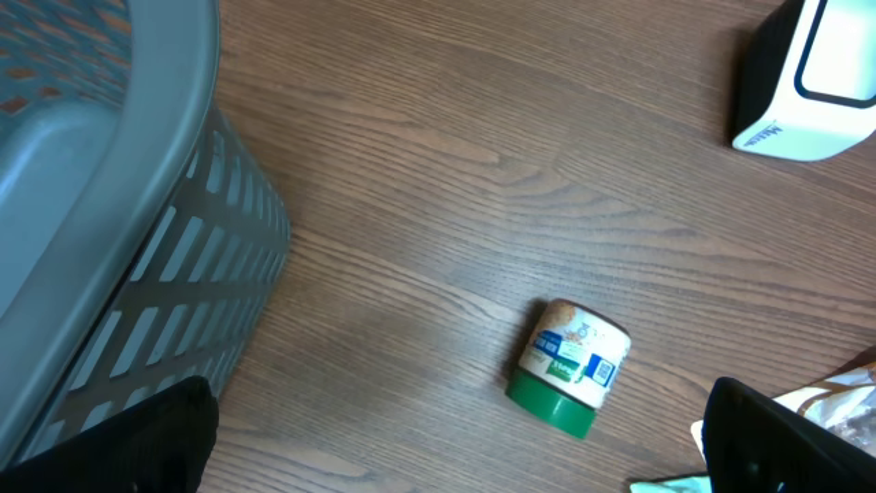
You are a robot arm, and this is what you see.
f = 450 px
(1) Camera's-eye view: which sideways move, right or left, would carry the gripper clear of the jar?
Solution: left
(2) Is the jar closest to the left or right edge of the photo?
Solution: right
